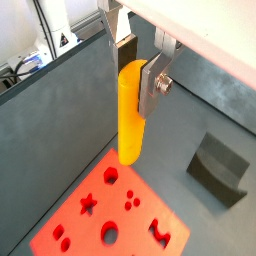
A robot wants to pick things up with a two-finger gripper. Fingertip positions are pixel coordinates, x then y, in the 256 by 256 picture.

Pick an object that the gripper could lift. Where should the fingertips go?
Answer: [[216, 199], [227, 179]]

